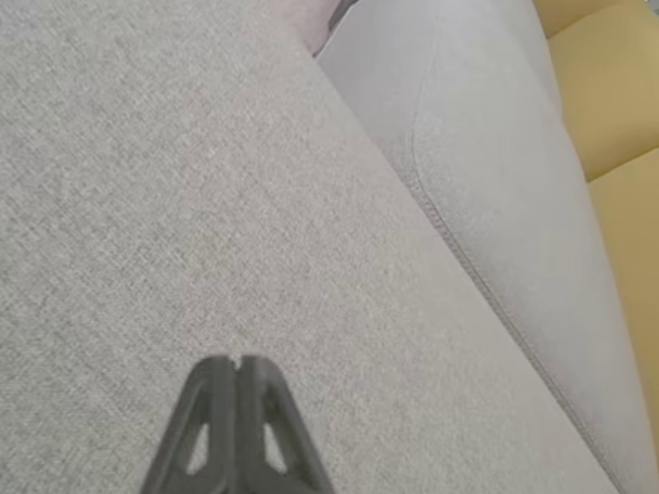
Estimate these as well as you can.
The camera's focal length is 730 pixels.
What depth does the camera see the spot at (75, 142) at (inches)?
Roughly 7.9 in from the viewpoint.

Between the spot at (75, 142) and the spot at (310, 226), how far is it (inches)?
About 4.5 in apart.

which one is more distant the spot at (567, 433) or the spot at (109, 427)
I think the spot at (567, 433).

